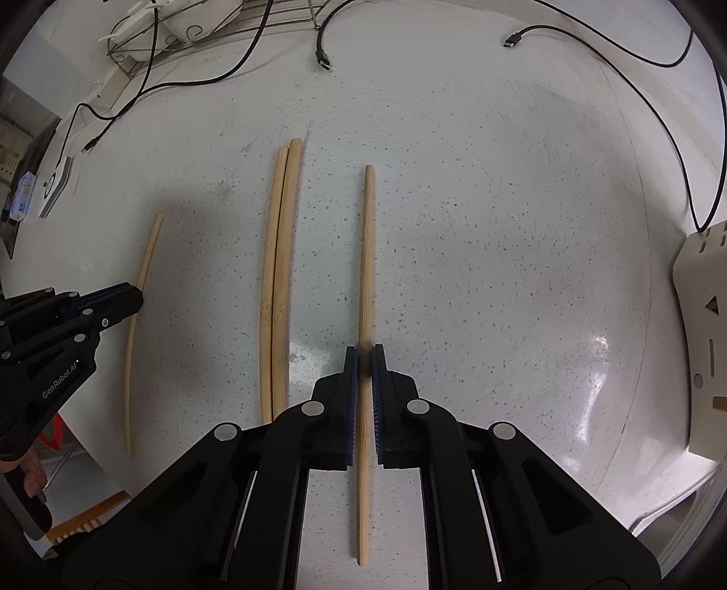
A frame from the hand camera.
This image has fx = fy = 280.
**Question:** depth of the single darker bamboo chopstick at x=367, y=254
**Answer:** 13.7cm

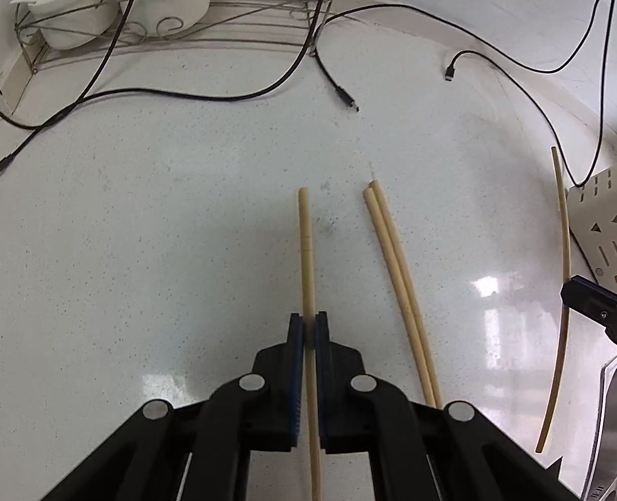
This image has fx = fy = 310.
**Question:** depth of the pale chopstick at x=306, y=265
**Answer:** 14.0cm

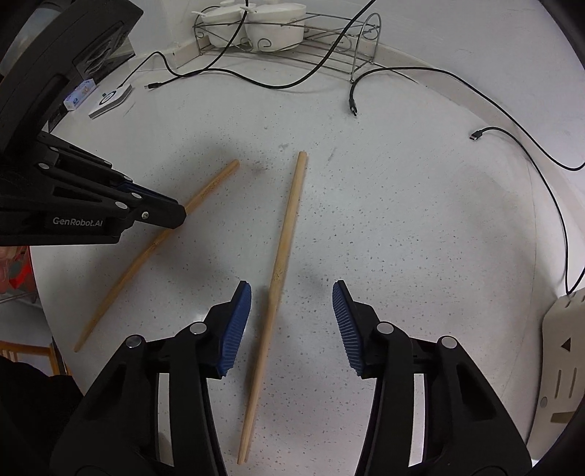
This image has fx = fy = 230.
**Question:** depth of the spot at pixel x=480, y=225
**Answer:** 15.0cm

